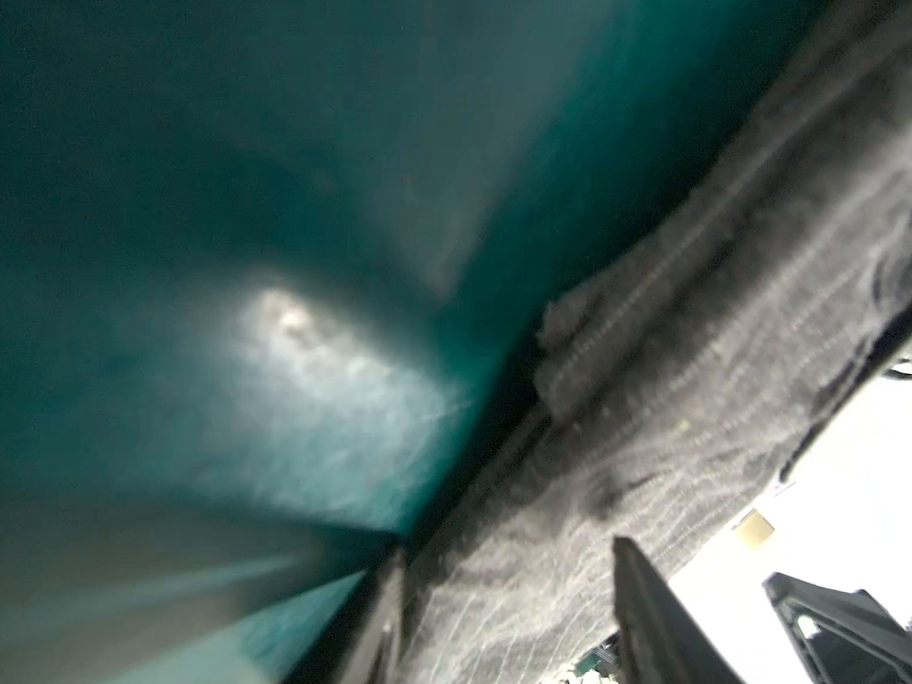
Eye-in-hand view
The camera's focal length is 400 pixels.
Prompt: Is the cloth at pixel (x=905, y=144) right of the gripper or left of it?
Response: The cloth at pixel (x=905, y=144)? right.

